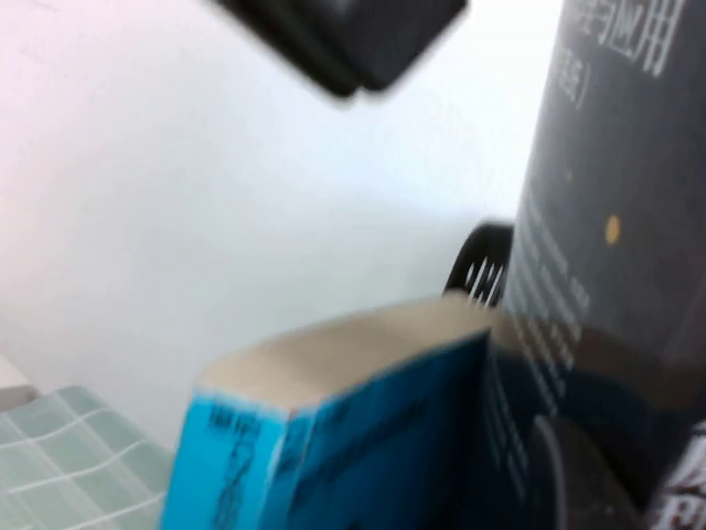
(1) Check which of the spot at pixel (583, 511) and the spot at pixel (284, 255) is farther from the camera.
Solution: The spot at pixel (284, 255)
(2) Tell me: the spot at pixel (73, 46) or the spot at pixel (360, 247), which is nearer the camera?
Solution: The spot at pixel (360, 247)
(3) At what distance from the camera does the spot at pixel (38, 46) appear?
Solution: 0.573 m
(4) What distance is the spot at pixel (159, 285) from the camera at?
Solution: 0.549 m
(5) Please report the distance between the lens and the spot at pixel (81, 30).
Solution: 0.551 m
